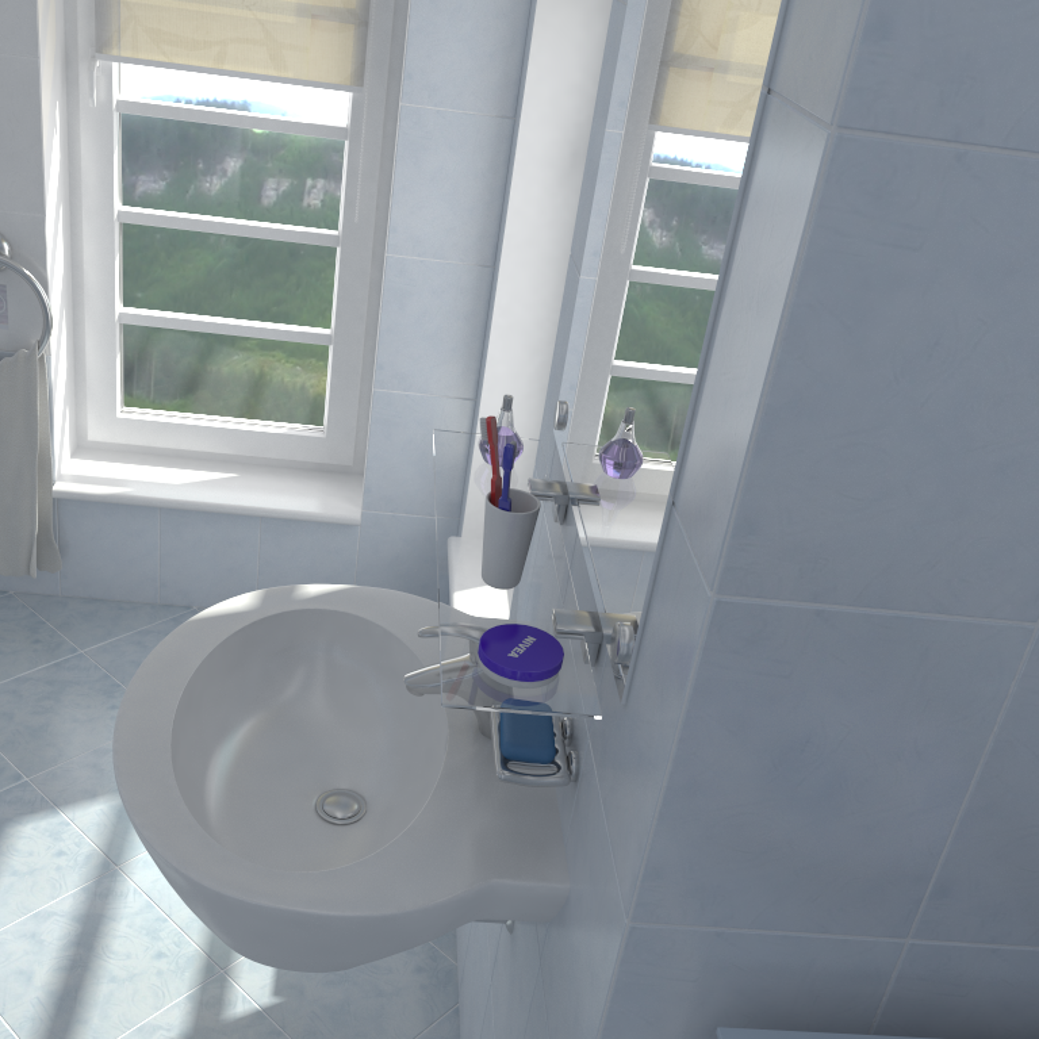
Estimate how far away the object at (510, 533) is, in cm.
128.0
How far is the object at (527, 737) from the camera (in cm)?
132.4
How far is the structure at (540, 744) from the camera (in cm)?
133.2
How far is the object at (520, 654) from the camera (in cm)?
116.4
